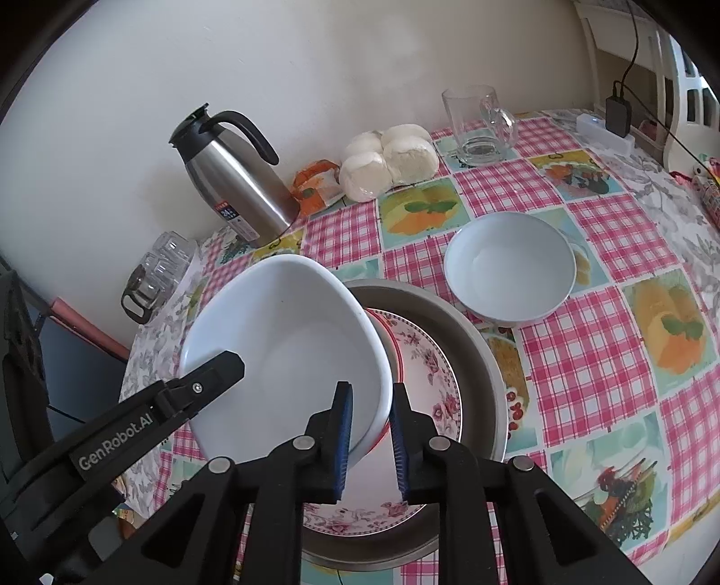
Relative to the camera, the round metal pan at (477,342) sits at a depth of 18.1 centimetres.
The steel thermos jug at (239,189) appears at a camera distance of 38.2 centimetres.
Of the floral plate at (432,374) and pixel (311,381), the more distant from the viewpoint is the floral plate at (432,374).
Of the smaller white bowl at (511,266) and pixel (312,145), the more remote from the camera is pixel (312,145).
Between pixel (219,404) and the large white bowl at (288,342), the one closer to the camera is pixel (219,404).
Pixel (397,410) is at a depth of 9.7 centimetres.
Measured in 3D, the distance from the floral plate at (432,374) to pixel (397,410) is 10.9 centimetres.
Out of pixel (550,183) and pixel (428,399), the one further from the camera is pixel (550,183).
